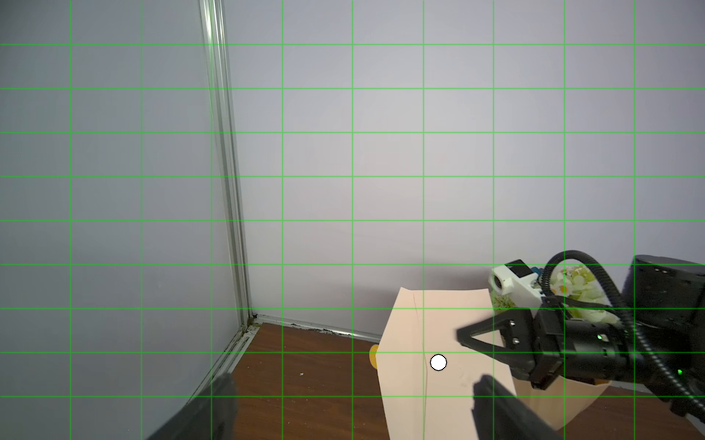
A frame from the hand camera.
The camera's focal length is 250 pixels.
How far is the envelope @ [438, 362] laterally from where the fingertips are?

Close to 10.2 cm to the right.

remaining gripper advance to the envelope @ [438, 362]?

About 13.9 cm, forward only.

